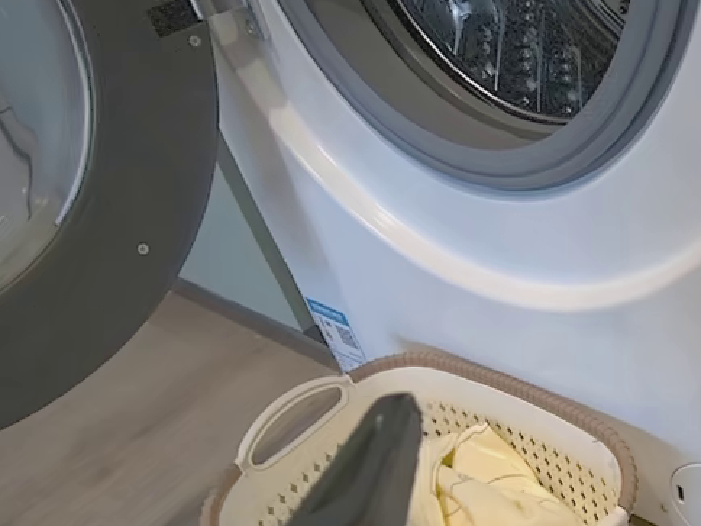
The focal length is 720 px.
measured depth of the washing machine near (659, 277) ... 37 cm
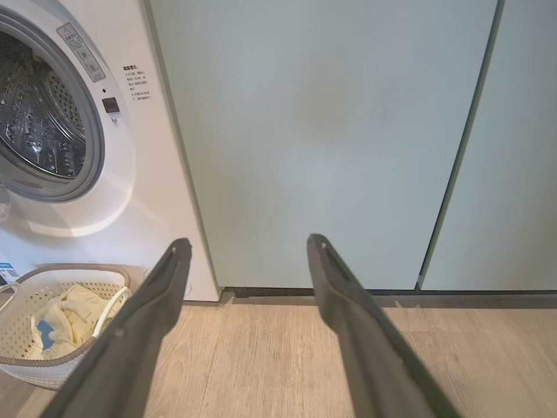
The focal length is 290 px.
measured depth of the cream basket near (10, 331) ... 53 cm
